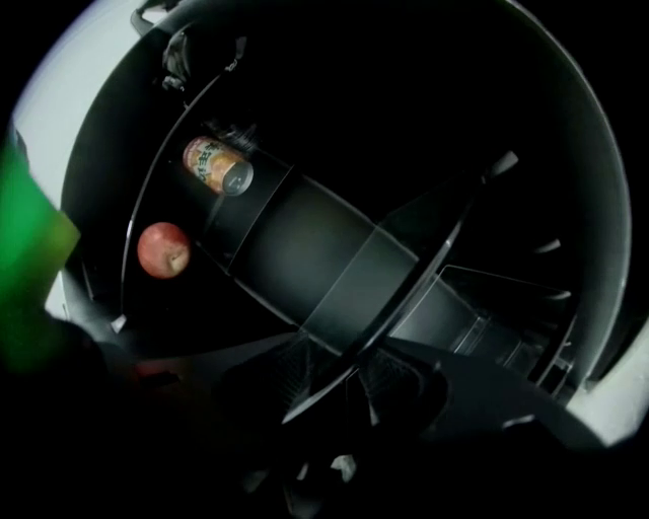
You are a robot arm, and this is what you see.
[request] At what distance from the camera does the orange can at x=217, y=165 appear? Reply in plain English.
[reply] That's 14.4 cm.
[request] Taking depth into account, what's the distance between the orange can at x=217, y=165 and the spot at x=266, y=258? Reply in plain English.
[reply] My estimate is 18.3 cm.
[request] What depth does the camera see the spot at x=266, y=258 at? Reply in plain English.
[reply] Depth: 28.7 cm.
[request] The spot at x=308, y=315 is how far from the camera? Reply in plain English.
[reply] The camera is 30.5 cm from the spot at x=308, y=315.
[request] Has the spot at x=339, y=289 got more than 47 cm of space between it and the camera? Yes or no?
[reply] no
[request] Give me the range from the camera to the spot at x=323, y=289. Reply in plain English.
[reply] Maybe 29.8 cm.
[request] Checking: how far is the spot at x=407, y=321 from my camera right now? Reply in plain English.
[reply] 29.1 cm.
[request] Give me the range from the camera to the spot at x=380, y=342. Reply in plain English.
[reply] I'd estimate 7.6 cm.
